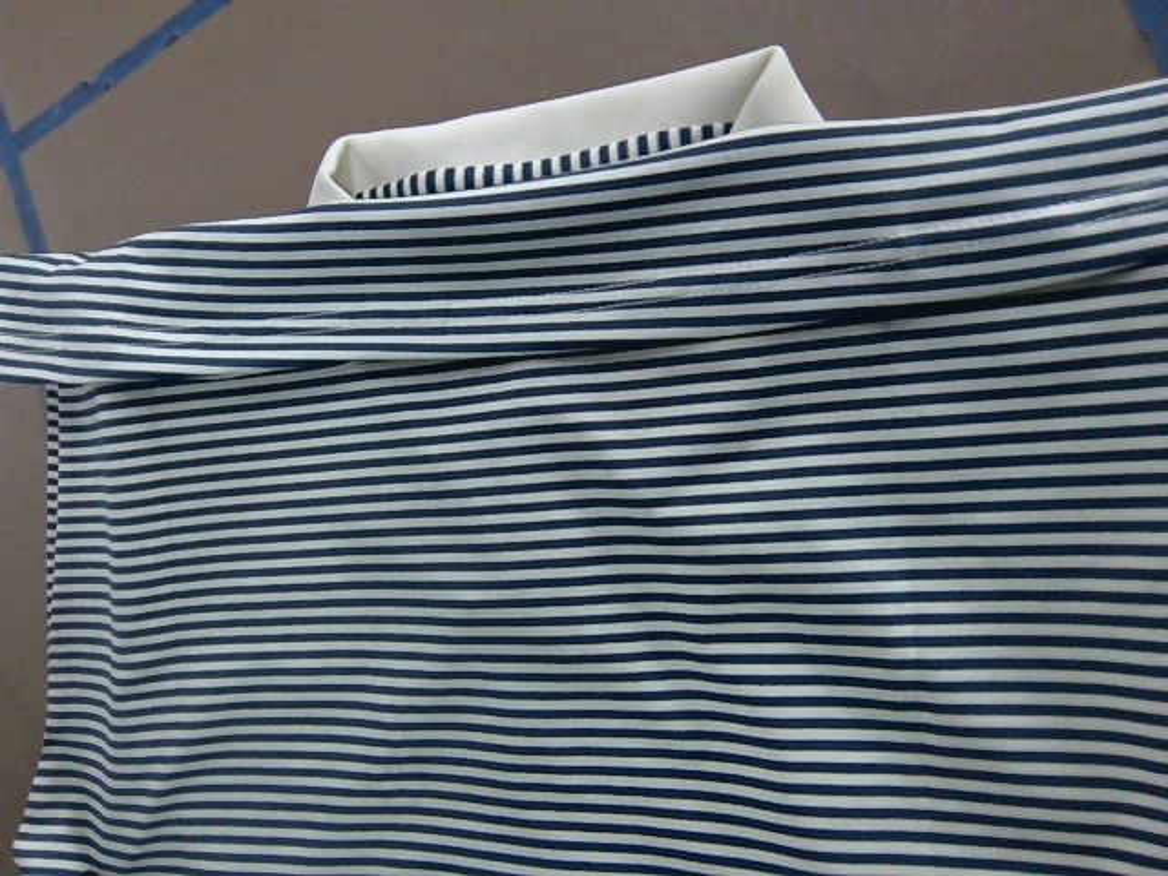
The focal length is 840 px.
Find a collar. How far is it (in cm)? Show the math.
Position in the image: (548, 130)
Edge pixels: (314, 182), (800, 84)
Span in the image = √((800 − 314)² + (182 − 84)²) = 496 px
True span ≈ 16.8 cm
Distance from the camera = focal length × true span ÷ span in the image = 840 × 16.8 ÷ 496 = 28.5 cm
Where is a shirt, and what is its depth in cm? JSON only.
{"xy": [586, 548], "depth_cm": 27.0}
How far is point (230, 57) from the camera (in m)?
0.332
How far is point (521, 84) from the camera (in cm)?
29.2
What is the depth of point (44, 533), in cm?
36.9
